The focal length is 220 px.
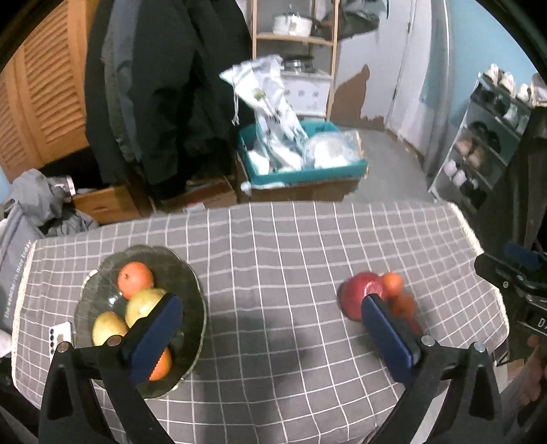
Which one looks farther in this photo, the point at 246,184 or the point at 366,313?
the point at 246,184

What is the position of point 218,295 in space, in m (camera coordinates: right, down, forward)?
(-0.081, 0.107, 0.293)

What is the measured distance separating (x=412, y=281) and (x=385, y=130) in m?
1.85

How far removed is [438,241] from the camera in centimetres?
40.1

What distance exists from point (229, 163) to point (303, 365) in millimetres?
814

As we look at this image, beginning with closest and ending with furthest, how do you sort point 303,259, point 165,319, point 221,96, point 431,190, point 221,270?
point 165,319 → point 221,270 → point 303,259 → point 221,96 → point 431,190

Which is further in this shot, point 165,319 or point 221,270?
point 221,270

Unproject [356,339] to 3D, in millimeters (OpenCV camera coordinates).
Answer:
(125, 174, 272)

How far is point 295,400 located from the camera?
0.655ft

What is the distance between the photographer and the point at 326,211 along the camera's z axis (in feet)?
1.35

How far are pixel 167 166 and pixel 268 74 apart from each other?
1.288ft

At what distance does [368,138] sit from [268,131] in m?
1.34

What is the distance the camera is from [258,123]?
0.53 meters

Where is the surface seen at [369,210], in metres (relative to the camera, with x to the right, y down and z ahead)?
(0.200, -0.025, 0.419)

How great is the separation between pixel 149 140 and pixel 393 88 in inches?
74.69

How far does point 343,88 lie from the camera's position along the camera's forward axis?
140.1 centimetres

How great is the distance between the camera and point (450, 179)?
3.104 feet

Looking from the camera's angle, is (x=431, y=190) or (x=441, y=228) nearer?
(x=441, y=228)

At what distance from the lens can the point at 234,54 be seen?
47.5 cm

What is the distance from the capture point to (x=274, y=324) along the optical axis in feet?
0.89

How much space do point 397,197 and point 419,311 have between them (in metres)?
0.95

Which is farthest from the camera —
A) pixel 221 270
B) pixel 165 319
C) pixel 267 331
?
pixel 221 270

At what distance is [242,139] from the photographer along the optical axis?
60.6 cm
